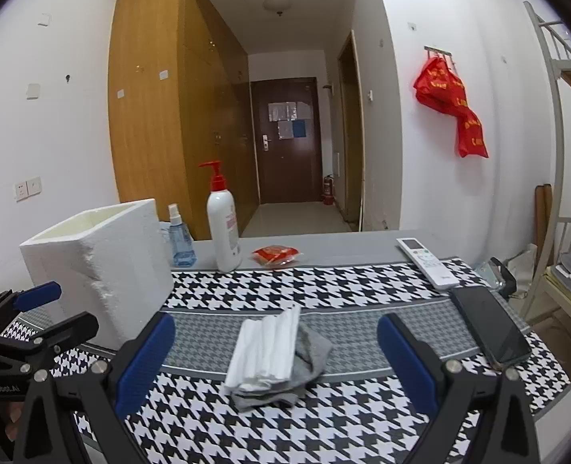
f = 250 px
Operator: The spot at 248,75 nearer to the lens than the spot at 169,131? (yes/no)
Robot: No.
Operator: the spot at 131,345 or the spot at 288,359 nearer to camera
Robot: spot at 131,345
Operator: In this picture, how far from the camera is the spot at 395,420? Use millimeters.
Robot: 155
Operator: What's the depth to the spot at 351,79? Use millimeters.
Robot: 2304
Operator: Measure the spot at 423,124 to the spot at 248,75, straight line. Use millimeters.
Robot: 3159
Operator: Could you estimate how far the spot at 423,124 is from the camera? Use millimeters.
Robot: 1125
